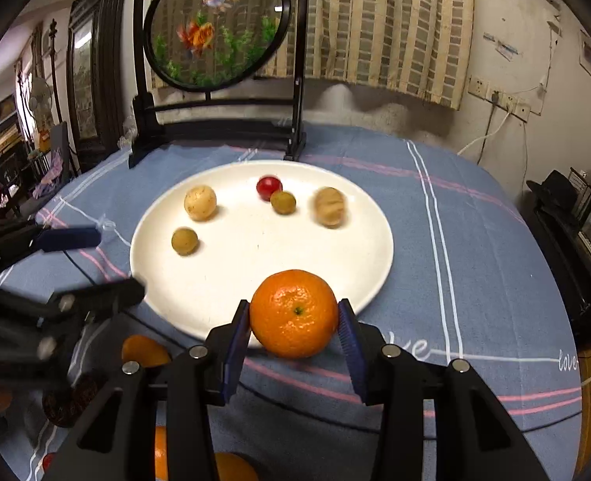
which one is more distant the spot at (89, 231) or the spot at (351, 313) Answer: the spot at (89, 231)
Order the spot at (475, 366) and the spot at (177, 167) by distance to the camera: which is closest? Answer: the spot at (475, 366)
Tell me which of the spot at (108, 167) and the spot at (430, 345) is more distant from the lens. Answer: the spot at (108, 167)
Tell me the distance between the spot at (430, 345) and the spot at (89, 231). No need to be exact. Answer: 28 centimeters
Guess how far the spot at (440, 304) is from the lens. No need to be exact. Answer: 19 centimeters
